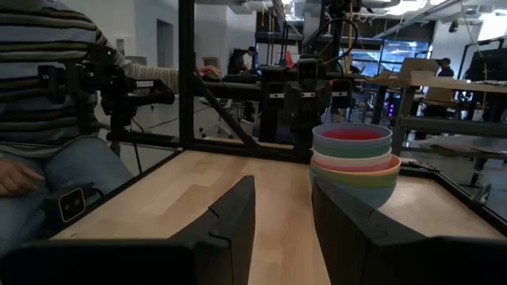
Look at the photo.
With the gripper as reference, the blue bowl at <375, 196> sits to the right.
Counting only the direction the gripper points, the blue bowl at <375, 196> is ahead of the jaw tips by 0.295 metres.
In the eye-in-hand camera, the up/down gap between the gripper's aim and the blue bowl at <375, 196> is 0.192 metres down.
